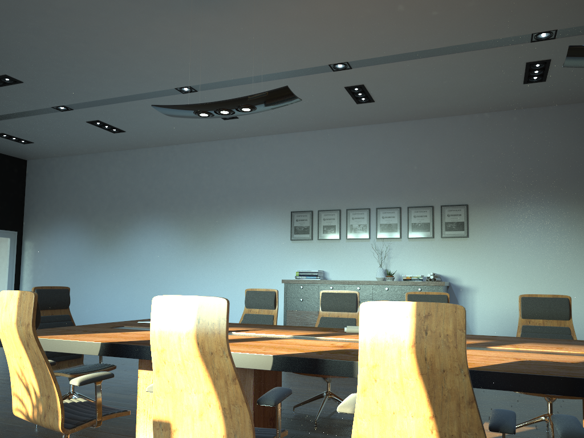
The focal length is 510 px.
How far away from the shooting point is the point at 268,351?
9.37 ft

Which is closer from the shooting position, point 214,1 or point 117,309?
point 214,1

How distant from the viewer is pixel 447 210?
747 centimetres

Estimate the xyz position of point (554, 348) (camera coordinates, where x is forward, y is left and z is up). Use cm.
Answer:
(319, -166, -67)

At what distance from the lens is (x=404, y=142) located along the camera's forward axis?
308 inches

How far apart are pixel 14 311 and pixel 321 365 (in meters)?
1.66

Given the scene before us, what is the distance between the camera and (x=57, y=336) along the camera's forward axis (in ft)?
11.4

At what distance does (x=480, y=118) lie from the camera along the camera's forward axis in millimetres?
7421

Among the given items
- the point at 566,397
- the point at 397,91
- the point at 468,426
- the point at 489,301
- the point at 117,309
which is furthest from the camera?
the point at 117,309

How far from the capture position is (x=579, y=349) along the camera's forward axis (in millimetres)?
3180

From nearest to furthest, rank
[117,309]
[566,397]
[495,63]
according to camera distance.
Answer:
[566,397] → [495,63] → [117,309]

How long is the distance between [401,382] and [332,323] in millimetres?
2930

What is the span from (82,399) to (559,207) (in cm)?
642

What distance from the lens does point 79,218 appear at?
10131 mm

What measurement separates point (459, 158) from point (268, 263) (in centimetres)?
345

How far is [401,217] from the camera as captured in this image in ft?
25.4

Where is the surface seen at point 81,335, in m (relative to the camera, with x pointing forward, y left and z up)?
(3.52, 1.47, -0.65)

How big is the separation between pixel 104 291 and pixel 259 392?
7.11m

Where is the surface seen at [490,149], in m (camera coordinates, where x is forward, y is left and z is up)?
(7.33, -2.89, 1.35)

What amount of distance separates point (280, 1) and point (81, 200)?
707 centimetres

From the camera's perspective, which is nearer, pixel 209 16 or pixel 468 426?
pixel 468 426

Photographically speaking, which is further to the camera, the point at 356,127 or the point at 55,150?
the point at 55,150

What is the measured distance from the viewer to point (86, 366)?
4.45m
